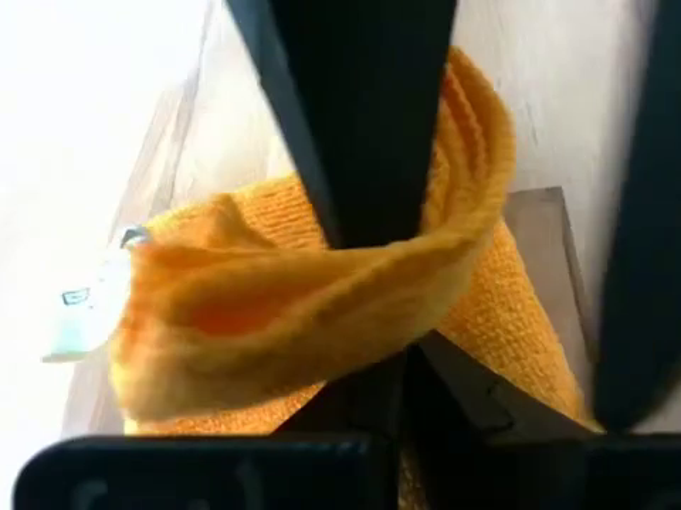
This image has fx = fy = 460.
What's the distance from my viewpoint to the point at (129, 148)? about 17.3 cm
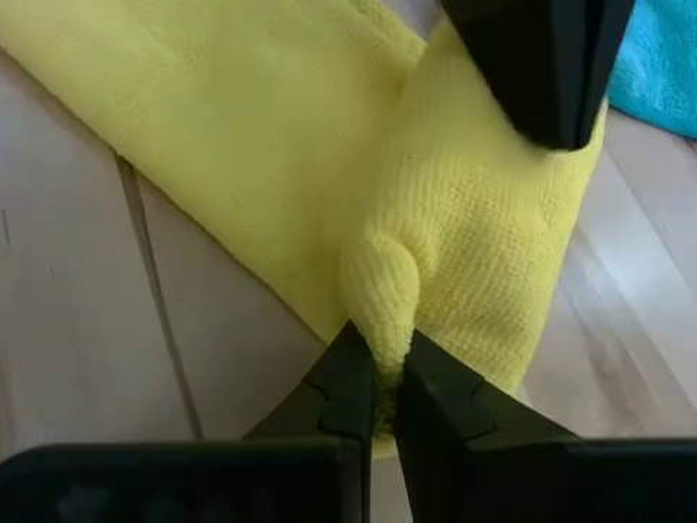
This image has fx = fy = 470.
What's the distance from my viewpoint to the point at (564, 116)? about 10.4 cm
